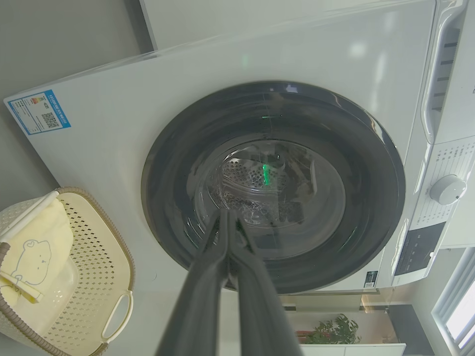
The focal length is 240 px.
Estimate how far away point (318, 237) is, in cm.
48.9
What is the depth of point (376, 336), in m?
2.995
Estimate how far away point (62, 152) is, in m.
0.423
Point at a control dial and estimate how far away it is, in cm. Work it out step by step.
Pixel: (448, 189)
Edge pixels: (437, 202), (457, 176)
Size in pixels = √((457 − 437)² + (202 − 176)²) = 33 px
Real size ≈ 5.4 cm
Distance from the camera = focal length × real size / size in pixels = 240 × 5.4 / 33 = 39.3 cm
